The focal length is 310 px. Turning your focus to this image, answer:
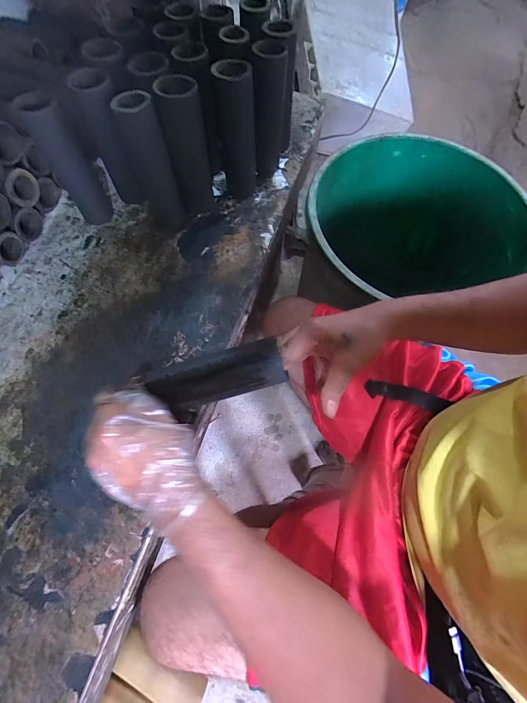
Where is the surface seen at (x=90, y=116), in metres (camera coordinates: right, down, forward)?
(-0.237, -0.321, 0.423)

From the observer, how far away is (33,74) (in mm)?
530

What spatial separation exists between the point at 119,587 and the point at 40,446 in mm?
191

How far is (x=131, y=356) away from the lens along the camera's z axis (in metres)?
0.43

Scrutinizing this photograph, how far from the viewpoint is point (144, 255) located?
510mm

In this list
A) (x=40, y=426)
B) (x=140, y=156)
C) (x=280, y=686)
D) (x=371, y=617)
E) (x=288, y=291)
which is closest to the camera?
(x=280, y=686)

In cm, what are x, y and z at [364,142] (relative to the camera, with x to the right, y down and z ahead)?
(21.4, -44.0, 65.3)

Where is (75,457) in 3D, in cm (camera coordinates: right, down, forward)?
(-22.8, 12.9, 37.6)

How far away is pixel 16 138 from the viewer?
1.513 ft

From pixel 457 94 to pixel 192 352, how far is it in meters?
1.40

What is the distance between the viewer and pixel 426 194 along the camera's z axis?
30.25 inches

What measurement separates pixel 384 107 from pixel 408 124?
0.13 m

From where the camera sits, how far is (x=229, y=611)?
0.803ft

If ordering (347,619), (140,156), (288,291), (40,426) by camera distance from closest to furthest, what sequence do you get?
(347,619) → (40,426) → (140,156) → (288,291)

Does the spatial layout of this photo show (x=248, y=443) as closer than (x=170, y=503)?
No

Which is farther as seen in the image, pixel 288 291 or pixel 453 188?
pixel 288 291

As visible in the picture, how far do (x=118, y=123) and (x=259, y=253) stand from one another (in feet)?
0.85

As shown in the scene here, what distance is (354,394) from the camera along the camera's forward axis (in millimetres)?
476

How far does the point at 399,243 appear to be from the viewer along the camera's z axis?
90.0cm

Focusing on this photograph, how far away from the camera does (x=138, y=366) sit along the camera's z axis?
422mm

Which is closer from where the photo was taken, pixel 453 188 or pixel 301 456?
pixel 453 188

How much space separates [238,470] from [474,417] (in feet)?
2.26

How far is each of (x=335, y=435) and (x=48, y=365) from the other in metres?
0.45
